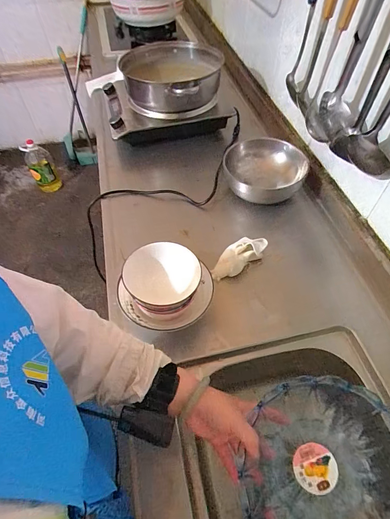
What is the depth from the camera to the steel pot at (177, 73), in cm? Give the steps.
Opposite edges: (117, 64), (223, 64)
Actual size across the line of sight ≈ 33.4 cm
Size in pixels = 223 − 117 = 106 px
Focal length ≈ 310 px
Distance = focal length × actual size / size in pixels = 310 × 33.4 / 106 = 97.7 cm
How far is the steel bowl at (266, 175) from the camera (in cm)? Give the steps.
Opposite edges: (223, 167), (309, 167)
Actual size across the line of sight ≈ 23.2 cm
Size in pixels = 309 − 223 = 86 px
Distance = focal length × actual size / size in pixels = 310 × 23.2 / 86 = 83.6 cm
